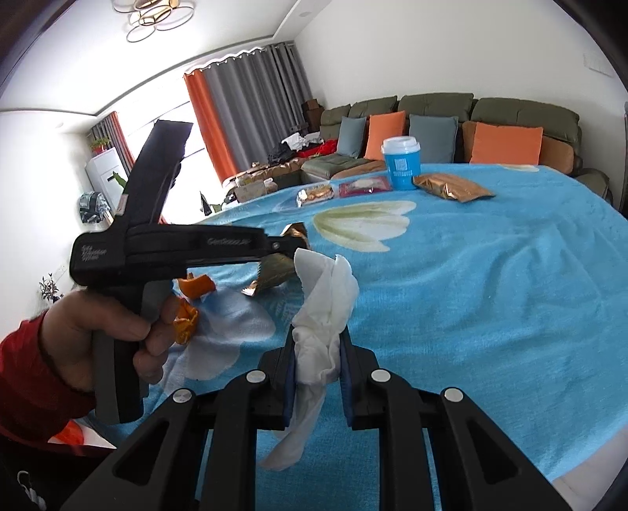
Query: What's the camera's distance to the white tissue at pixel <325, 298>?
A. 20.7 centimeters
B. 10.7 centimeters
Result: B.
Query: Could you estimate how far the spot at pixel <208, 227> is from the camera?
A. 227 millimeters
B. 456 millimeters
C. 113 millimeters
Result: C.
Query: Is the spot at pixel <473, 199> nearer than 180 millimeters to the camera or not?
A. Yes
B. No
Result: B.
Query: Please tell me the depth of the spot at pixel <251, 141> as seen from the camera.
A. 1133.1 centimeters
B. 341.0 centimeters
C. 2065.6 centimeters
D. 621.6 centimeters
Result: B.
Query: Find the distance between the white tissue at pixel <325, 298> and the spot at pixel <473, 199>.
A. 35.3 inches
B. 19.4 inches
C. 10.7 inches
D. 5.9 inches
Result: C.
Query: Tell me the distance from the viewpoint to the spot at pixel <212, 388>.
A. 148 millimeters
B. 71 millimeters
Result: A.
